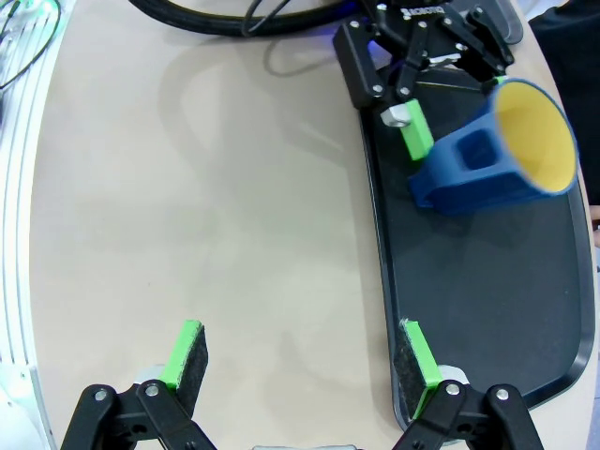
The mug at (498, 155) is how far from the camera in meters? It's roughly 0.160 m from the lens.
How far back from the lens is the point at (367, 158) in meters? Maybe 0.266 m.
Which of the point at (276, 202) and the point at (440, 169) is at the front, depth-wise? Pretty sure it's the point at (440, 169).
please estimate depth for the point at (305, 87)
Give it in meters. Maybe 0.279 m.
